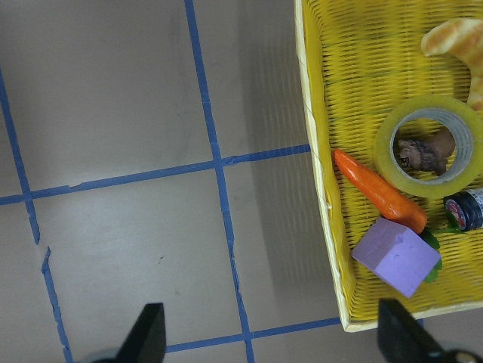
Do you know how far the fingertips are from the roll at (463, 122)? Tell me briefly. Measured from the fingertips, the roll at (463, 122) is 323 mm away.
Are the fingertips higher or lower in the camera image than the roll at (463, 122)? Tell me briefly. In the camera image, the fingertips appear lower than the roll at (463, 122).
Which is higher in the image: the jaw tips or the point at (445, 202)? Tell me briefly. The point at (445, 202) is higher in the image.
